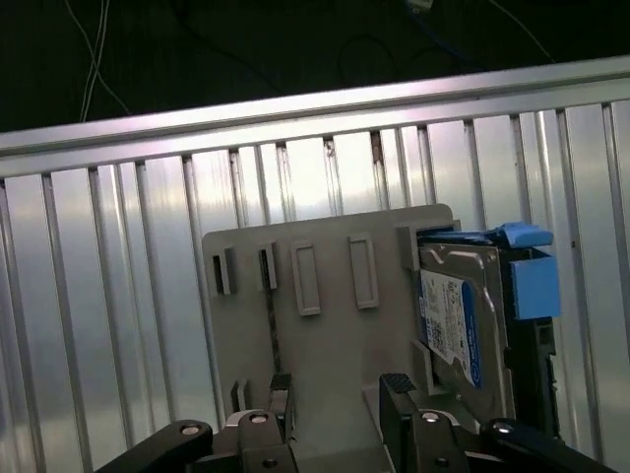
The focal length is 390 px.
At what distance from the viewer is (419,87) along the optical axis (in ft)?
1.068

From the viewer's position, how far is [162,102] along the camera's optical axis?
1143mm

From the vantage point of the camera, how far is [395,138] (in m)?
0.328

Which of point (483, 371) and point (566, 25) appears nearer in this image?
point (483, 371)

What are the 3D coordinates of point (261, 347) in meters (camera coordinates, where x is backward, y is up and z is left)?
(-0.320, -0.087, 0.042)

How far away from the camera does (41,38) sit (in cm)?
114.0

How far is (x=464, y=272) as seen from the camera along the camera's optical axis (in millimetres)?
210

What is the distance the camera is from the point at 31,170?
0.324 m

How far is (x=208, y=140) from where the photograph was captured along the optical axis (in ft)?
1.070

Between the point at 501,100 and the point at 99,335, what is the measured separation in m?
0.392

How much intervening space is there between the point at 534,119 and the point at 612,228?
11.4 cm

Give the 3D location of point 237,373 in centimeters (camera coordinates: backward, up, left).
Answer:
(-32.1, -11.0, 6.2)

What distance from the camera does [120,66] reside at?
1.142 m

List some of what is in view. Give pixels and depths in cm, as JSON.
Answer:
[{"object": "disk", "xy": [457, 330], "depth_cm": 23.0}, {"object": "grey holder", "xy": [326, 336], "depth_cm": 31.9}]

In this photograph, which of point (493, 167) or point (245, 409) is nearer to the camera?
point (245, 409)

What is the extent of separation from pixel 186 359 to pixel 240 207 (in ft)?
0.446

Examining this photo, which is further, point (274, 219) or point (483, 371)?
point (274, 219)

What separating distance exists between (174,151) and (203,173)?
3.1cm
